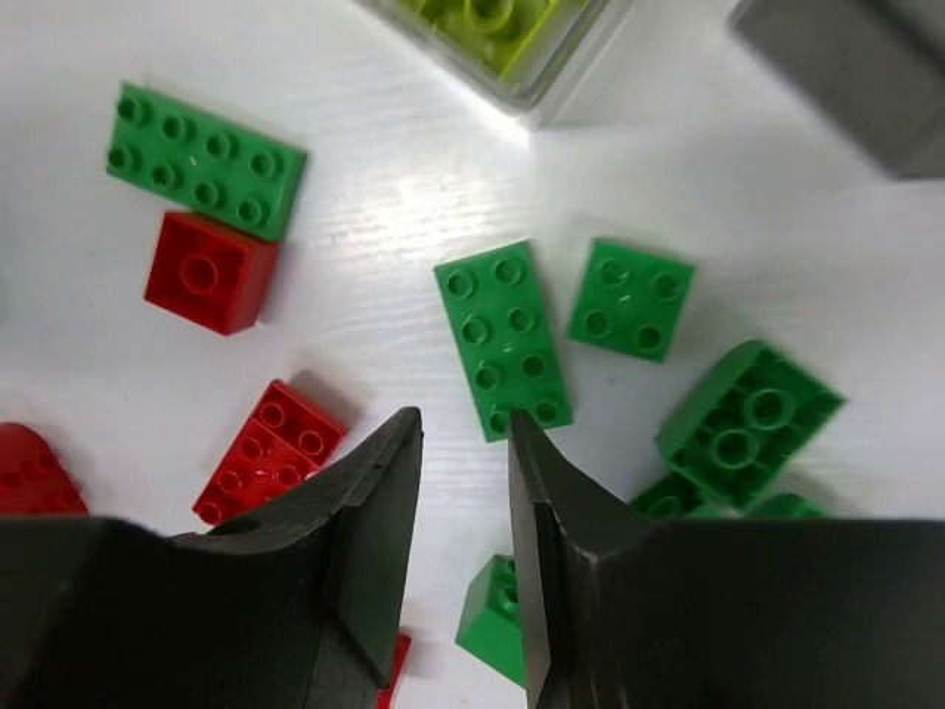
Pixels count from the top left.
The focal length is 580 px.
[request] Cropping away the upper part of the picture bit by bit, which of the dark green two-by-four brick at (490, 291) or the small green brick at (174, 151) is the last to remain? Answer in JSON.
[reply] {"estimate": "the dark green two-by-four brick"}
[request] Suppose the dark green two-by-four brick at (490, 291) and the small green brick at (174, 151) swapped spots. In the image, which side of the small green brick at (174, 151) would the dark green two-by-four brick at (490, 291) then be on: right or left? Answer in JSON.
[reply] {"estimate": "left"}
[request] Which edge of the image, right or left, should be trimmed inward to remove the small green brick at (174, 151) while keeping the dark green two-by-four brick at (490, 291)? Answer in JSON.
[reply] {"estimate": "left"}
